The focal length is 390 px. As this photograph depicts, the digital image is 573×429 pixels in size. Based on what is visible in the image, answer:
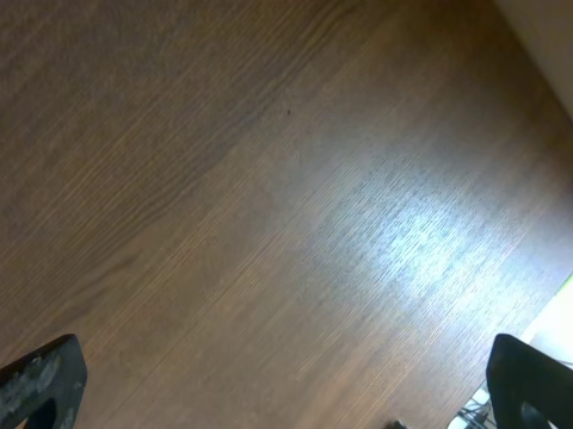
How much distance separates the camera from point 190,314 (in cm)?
32.6

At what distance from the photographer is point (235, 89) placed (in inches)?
11.87

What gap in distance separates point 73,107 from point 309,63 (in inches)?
7.11

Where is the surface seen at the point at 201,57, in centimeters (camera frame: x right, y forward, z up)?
(-6.4, 29.1, 11.8)

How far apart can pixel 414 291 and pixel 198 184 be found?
23.4 cm

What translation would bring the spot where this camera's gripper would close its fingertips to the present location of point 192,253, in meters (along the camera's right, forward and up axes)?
(-0.077, 0.222, 0.003)

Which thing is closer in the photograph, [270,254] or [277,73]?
[277,73]

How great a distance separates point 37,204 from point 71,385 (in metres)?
0.24

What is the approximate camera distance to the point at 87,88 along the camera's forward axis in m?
0.27

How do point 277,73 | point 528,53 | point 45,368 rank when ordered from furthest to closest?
point 528,53
point 277,73
point 45,368

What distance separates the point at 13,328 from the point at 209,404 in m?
0.17

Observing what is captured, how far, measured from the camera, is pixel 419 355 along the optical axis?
1.314ft

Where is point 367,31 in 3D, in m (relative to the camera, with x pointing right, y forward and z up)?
(0.067, 0.320, 0.153)

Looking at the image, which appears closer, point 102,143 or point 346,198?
point 102,143

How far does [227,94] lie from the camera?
0.30 metres

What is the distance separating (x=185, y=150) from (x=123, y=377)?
194 mm

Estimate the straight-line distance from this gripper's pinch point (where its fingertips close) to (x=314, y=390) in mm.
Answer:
312

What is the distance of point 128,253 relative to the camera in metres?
0.30

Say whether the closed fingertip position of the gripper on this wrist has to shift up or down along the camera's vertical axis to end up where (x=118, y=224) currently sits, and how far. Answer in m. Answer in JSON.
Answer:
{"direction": "up", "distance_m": 0.027}

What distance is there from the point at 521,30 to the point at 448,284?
0.819 feet

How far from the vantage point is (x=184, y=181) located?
11.99 inches

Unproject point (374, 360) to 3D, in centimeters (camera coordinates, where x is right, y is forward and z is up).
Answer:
(8.8, 38.6, -14.6)

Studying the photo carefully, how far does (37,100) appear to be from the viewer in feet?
0.88

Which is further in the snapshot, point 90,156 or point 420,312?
point 420,312

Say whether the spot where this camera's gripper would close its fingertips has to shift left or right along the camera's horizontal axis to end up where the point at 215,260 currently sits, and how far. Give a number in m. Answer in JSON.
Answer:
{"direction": "left", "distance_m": 0.060}

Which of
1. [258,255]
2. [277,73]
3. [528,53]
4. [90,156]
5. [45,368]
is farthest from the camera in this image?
[528,53]

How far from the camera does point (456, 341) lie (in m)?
0.41
